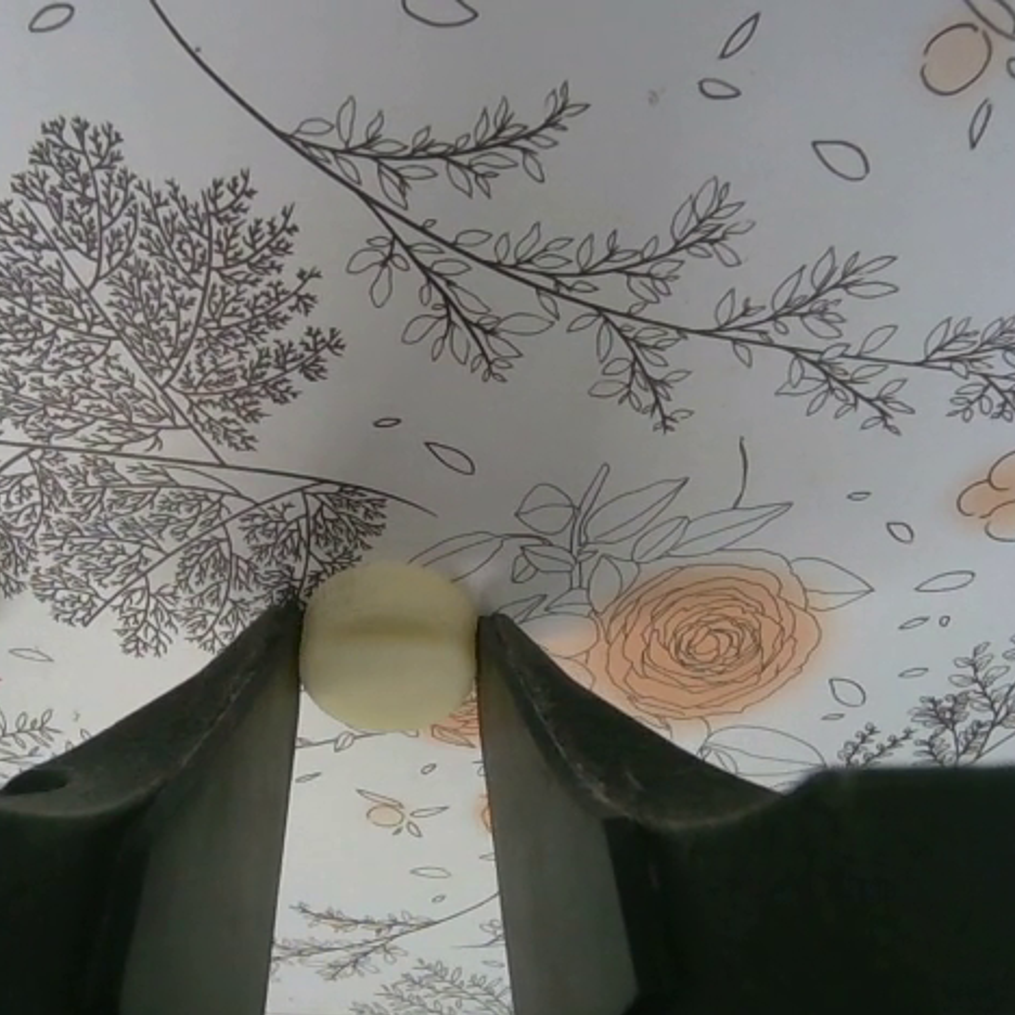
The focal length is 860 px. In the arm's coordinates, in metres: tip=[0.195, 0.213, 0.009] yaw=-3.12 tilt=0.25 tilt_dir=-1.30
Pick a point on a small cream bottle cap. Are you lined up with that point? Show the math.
Small cream bottle cap: at (387, 640)
Spot straight below the gripper: (386, 626)
Offset right in the picture ≈ 0.001 m
Offset up in the picture ≈ 0.006 m
Picture right, in the arm's axes = (cos(yaw), sin(yaw)) = (cos(-3.12), sin(-3.12)) = (-1.000, -0.022)
Picture up, in the arm's axes = (-sin(yaw), cos(yaw)) = (0.022, -1.000)
Move = offset right × picture right + offset up × picture up = 0.001 × (-1.000, -0.022) + 0.006 × (0.022, -1.000) = (-0.001, -0.006) m
Goal = tip + move = (0.195, 0.213) + (-0.001, -0.006) = (0.194, 0.207) m
Length of the move = √((-0.001)² + (-0.006)²) = 0.006 m
Lined up (within 0.02 m)? 0.006 < 0.02, so yes
